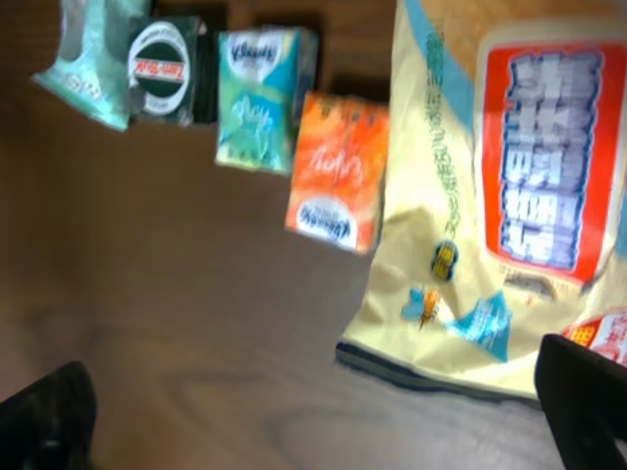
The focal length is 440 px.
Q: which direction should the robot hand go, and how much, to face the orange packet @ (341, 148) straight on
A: right by 1.9 cm; up by 1.8 cm
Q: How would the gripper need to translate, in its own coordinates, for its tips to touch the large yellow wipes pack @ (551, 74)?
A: right by 8.3 cm; up by 5.7 cm; forward by 8.0 cm
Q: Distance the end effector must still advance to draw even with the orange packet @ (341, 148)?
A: 13.5 cm
